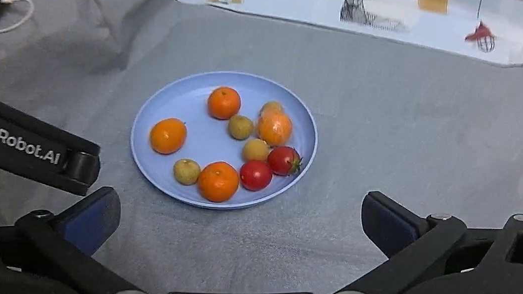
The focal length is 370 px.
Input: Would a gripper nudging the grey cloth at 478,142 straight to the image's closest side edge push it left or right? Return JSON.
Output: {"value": "right"}
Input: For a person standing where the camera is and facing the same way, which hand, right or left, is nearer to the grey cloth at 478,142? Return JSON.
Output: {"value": "right"}
